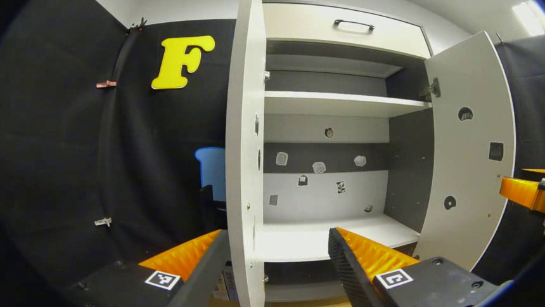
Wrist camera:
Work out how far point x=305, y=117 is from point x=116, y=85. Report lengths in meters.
0.525 meters

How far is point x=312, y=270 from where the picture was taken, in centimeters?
33.9 centimeters

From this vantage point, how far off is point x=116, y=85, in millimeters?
419 millimeters

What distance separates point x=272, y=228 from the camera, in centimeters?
41.9 centimeters

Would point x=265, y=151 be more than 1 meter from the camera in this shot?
No

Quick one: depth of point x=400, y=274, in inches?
2.5 inches

